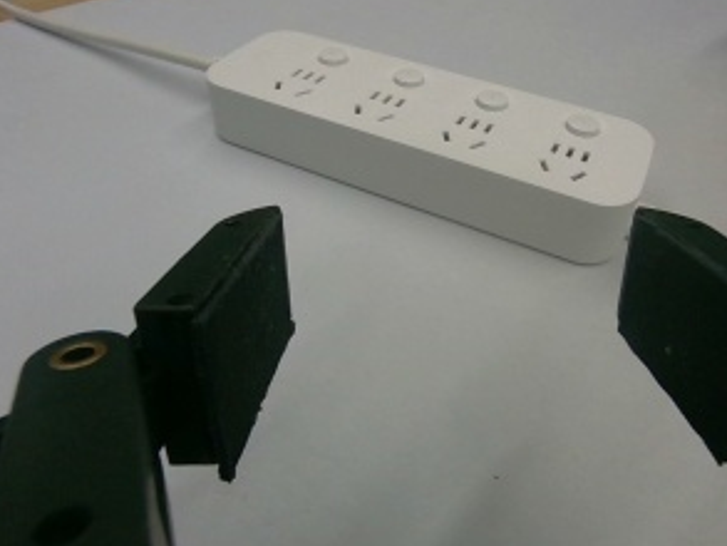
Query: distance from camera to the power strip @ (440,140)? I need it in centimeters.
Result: 22.2
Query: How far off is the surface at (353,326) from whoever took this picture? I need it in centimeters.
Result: 19.7
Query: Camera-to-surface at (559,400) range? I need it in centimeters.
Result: 17.1
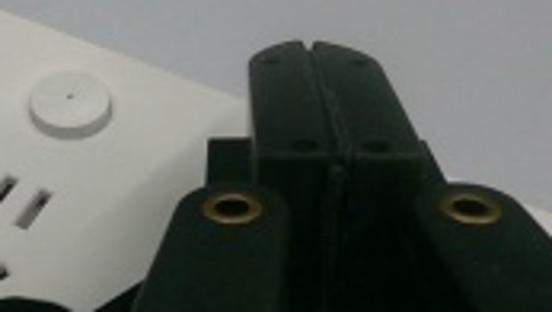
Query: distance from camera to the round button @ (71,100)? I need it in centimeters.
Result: 12.3
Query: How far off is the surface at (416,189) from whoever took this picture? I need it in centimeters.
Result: 8.4
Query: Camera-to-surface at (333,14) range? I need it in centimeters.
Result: 20.7
